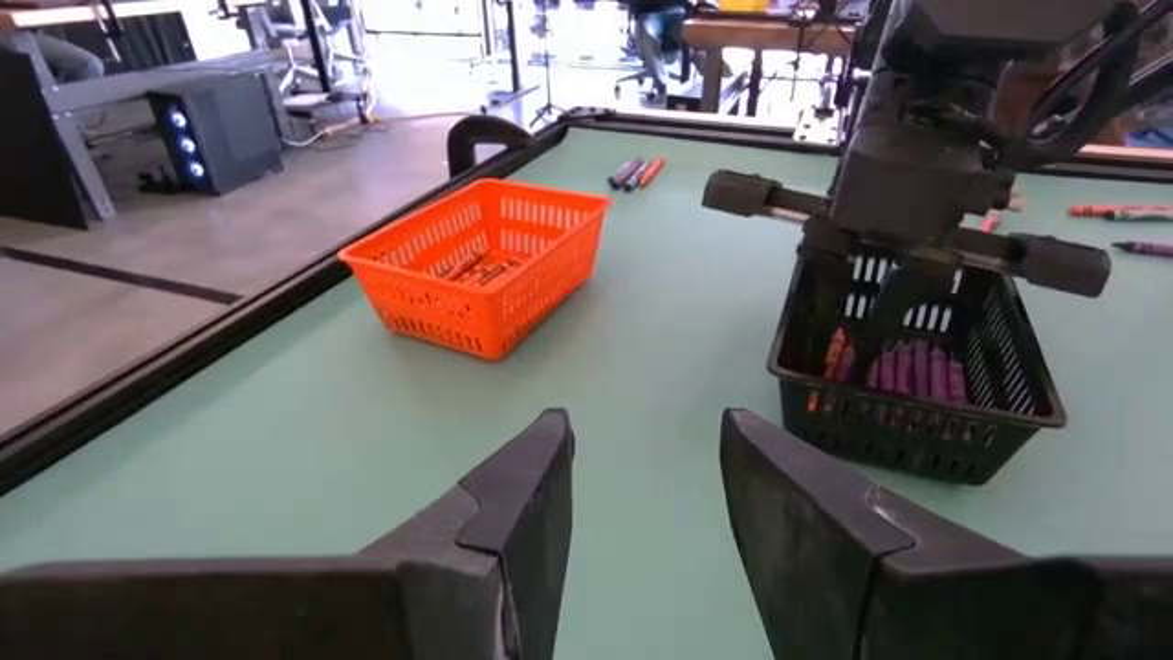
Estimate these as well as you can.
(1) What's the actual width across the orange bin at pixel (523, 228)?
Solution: It's about 17.8 centimeters across.
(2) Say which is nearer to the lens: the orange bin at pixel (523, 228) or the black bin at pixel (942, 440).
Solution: Should be the black bin.
